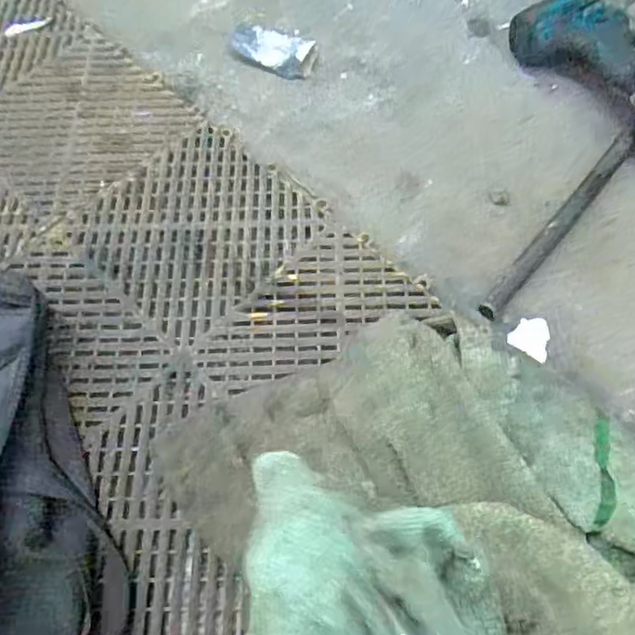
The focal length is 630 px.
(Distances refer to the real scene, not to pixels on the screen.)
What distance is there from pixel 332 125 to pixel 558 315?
0.31 meters

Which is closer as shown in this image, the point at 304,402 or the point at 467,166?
the point at 304,402

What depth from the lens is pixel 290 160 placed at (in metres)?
0.65

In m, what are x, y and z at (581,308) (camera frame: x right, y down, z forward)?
(0.238, -0.008, 0.563)

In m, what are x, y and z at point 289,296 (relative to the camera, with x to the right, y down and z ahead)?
(-0.026, -0.019, 0.575)

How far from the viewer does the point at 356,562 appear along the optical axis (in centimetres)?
31.4

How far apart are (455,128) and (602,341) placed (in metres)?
0.28

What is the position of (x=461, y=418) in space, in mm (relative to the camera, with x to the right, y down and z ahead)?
(102, 71, 443)

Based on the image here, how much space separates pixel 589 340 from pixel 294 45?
1.473 ft

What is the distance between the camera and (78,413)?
533 mm

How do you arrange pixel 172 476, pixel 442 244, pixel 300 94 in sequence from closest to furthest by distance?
1. pixel 172 476
2. pixel 442 244
3. pixel 300 94

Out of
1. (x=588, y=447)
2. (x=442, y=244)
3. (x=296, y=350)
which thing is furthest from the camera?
(x=442, y=244)

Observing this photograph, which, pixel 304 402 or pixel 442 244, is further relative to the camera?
pixel 442 244

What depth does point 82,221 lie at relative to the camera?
0.61 meters

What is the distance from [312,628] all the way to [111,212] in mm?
460

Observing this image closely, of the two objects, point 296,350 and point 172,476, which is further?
point 296,350

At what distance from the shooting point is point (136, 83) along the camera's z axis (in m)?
0.70

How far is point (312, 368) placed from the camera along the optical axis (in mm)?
539

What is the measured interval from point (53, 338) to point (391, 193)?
35.5cm

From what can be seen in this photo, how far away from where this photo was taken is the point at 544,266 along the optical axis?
0.58 metres

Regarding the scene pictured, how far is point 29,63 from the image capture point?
0.71 m

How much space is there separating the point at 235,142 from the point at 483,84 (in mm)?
284

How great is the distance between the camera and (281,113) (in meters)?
0.69
